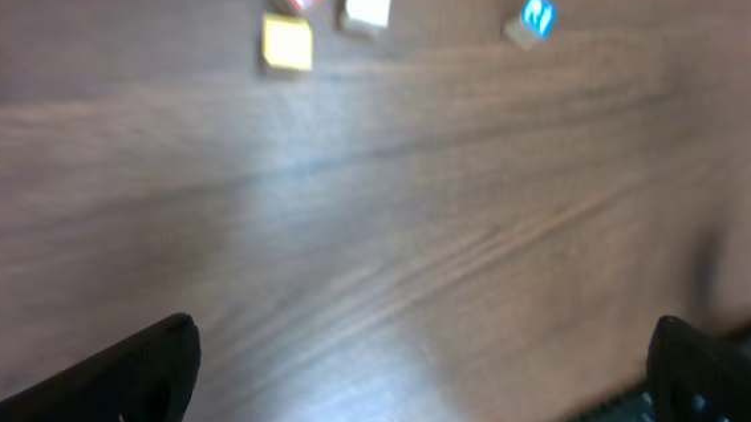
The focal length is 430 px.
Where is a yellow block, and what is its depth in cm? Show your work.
Location: (287, 31)
Endpoints: (287, 16), (287, 68)
Size in the image = 68 - 16 = 52 px
Real size ≈ 3.5 cm
Depth = focal length * real size / size in the image = 430 * 3.5 / 52 = 28.9 cm
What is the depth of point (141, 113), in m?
0.287
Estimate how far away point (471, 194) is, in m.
0.383
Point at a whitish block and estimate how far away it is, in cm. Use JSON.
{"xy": [364, 19], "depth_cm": 31.5}
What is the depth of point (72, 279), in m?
0.273
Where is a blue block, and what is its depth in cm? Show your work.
Location: (540, 11)
Endpoints: (527, 3), (553, 26)
Size in the image = sqrt((553 - 527)^2 + (26 - 3)^2) = 35 px
Real size ≈ 3.0 cm
Depth = focal length * real size / size in the image = 430 * 3.0 / 35 = 36.9 cm
